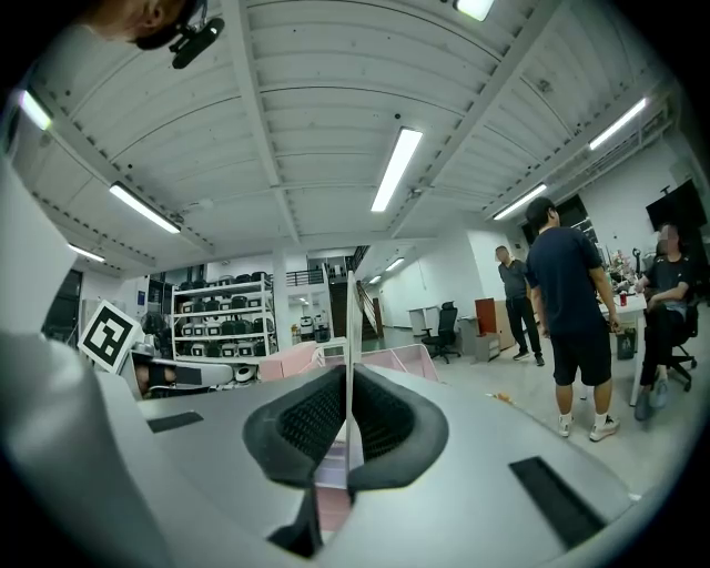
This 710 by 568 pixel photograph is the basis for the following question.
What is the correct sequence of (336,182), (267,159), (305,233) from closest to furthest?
1. (267,159)
2. (336,182)
3. (305,233)

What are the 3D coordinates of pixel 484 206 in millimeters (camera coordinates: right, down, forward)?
(2807, -1586, 2876)

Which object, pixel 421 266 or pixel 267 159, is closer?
pixel 267 159

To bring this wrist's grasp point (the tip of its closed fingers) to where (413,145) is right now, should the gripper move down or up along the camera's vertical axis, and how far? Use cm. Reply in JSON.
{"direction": "up", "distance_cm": 123.7}

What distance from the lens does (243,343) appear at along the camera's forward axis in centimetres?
248.8

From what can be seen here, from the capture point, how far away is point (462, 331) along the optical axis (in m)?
2.700

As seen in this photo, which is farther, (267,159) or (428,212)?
(428,212)

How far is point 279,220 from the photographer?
2.677 meters

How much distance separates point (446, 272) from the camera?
353.6 cm

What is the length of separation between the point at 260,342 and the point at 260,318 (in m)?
0.403

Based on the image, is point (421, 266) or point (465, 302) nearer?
point (465, 302)

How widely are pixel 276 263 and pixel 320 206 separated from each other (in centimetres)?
141.9

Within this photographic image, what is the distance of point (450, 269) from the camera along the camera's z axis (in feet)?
11.140

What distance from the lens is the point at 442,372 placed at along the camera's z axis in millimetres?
2270

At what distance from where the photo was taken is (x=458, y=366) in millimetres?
2297

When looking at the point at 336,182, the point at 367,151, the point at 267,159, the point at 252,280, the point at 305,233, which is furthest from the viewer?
the point at 305,233

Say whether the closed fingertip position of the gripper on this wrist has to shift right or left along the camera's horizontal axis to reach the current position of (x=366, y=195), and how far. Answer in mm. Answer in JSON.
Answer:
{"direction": "right", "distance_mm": 221}

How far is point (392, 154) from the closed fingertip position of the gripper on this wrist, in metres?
1.748

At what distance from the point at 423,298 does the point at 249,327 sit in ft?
13.646

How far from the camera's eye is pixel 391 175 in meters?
1.555

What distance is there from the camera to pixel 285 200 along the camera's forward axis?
2.087 metres

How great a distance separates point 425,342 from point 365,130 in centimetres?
344.5

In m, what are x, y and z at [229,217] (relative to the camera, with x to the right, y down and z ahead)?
(-2.024, -1.033, 2.291)

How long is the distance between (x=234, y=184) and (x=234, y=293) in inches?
82.01

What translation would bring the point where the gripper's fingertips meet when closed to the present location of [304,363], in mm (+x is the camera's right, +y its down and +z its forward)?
(-127, 175, 322)

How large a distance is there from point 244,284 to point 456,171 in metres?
3.792

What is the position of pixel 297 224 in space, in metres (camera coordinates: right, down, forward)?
(-1.012, -1.040, 2.927)
